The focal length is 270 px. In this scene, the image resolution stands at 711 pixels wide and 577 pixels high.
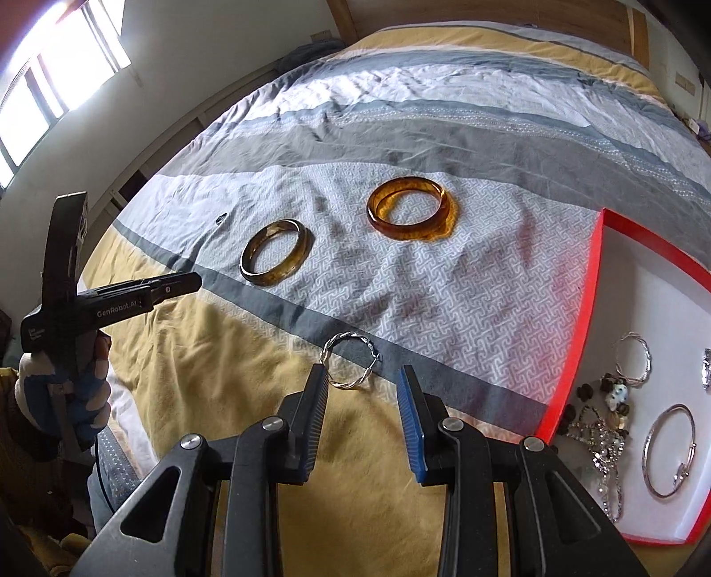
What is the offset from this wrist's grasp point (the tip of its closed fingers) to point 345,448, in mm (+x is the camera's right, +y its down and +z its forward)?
(-11, 53, 23)

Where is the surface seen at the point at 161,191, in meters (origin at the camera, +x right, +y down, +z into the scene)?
(-0.501, -0.278, 0.506)

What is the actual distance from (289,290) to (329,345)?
66 mm

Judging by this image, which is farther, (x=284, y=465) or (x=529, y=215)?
(x=529, y=215)

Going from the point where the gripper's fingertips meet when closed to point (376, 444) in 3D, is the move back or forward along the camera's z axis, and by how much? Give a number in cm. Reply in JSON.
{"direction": "forward", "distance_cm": 1.9}

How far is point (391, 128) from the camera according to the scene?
333mm

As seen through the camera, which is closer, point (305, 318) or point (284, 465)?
point (284, 465)

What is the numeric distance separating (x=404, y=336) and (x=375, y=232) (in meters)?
0.103

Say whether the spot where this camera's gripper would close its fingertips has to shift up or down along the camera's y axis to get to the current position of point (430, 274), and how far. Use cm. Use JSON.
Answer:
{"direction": "up", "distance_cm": 5.7}

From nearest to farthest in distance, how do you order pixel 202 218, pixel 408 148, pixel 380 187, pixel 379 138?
1. pixel 380 187
2. pixel 408 148
3. pixel 379 138
4. pixel 202 218

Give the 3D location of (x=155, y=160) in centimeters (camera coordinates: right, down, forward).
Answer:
(-109.0, -75.4, 99.1)

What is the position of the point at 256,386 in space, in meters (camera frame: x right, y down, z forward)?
(-0.079, 0.063, 0.188)

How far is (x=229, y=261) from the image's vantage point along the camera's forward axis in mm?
275

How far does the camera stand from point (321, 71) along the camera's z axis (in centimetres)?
81.8

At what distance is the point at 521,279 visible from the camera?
176 millimetres

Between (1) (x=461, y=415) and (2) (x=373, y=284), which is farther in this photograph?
(2) (x=373, y=284)

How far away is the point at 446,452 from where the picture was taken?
6.9 centimetres

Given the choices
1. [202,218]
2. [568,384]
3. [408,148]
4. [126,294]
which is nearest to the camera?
[568,384]

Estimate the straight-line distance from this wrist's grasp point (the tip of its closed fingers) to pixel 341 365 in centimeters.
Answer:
5.6

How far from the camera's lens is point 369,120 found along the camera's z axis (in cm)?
37.6

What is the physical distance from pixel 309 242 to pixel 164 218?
1.278ft

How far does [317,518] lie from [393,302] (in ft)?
0.516

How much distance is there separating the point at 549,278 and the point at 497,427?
11.3 centimetres

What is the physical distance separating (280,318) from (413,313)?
0.348 ft

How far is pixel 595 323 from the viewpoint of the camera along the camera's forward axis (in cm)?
13.8

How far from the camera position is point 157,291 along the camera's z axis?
0.558 ft

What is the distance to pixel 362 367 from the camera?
0.178m
